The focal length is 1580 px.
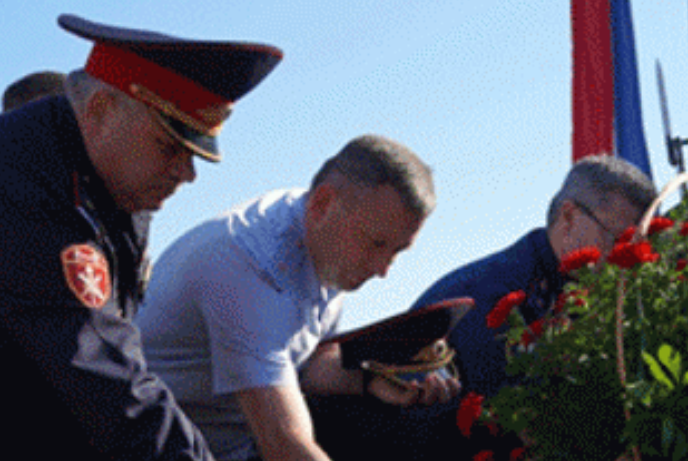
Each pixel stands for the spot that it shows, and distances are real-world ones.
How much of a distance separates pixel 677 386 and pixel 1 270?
1086 millimetres

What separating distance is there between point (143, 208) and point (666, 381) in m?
0.98

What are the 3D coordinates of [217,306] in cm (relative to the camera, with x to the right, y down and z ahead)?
(-26, 15, 321)

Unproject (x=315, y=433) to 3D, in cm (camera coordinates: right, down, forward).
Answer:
(-7, 46, 361)

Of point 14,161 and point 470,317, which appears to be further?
point 470,317

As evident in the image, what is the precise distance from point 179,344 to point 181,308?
87 millimetres

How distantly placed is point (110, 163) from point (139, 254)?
0.22m

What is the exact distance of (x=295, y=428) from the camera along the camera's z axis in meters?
3.03

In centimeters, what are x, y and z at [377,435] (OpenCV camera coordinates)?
(8, 47, 361)

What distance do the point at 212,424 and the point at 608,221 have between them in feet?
3.32

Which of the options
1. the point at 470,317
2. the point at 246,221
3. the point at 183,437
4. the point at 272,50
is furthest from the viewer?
the point at 470,317

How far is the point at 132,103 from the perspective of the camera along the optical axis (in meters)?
2.72

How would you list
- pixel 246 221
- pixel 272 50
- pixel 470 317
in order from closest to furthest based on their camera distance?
pixel 272 50
pixel 246 221
pixel 470 317

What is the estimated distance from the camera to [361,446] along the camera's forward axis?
363cm

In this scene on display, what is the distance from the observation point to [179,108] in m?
2.71

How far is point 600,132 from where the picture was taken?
23.7 ft

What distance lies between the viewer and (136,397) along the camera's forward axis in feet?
7.70

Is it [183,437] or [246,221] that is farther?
[246,221]

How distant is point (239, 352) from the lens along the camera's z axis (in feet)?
10.3

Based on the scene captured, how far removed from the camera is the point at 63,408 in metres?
2.85

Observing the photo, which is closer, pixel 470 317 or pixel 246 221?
pixel 246 221

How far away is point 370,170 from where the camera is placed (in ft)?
10.4

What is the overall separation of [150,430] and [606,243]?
1555mm
